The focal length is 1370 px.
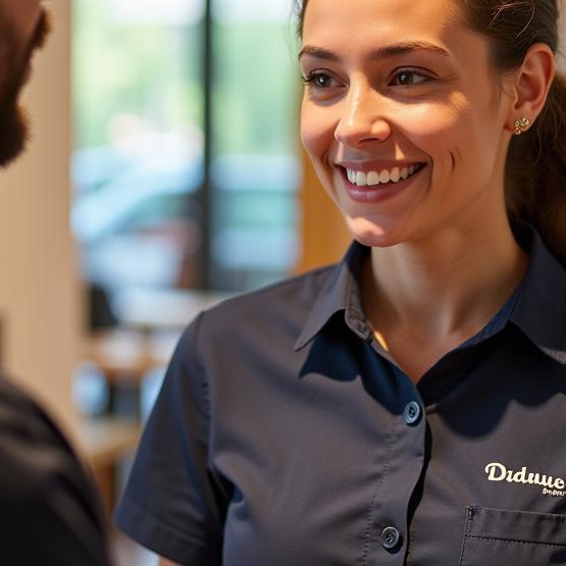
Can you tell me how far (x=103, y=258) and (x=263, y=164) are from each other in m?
1.27

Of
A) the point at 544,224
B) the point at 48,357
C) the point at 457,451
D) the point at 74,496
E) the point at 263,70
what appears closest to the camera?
the point at 74,496

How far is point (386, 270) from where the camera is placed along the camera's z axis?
5.46 feet

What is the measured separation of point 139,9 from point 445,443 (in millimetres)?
7503

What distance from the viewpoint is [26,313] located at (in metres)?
4.20

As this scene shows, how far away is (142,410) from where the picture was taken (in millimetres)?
7079

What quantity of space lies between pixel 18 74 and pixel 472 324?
818mm

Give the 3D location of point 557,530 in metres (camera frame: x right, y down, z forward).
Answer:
(0.28, 0.26, 1.42)

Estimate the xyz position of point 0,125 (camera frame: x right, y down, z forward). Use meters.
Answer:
(-0.19, -0.10, 0.91)

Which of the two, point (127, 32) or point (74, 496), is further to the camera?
point (127, 32)

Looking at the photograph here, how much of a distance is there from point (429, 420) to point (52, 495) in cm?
81

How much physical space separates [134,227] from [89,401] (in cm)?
149

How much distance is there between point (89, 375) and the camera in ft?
26.1

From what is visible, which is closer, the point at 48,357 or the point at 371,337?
the point at 371,337

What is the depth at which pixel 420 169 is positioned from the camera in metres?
1.54

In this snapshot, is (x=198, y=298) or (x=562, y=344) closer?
(x=562, y=344)

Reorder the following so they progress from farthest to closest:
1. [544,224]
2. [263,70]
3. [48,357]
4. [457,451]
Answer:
[263,70], [48,357], [544,224], [457,451]

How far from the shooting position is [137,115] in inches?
347

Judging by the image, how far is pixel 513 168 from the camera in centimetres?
176

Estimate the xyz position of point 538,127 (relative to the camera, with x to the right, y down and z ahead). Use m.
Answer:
(0.33, -0.20, 1.77)

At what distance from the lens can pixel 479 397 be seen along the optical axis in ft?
4.99

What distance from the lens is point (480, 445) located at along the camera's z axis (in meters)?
1.48

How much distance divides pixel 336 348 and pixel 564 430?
0.94ft
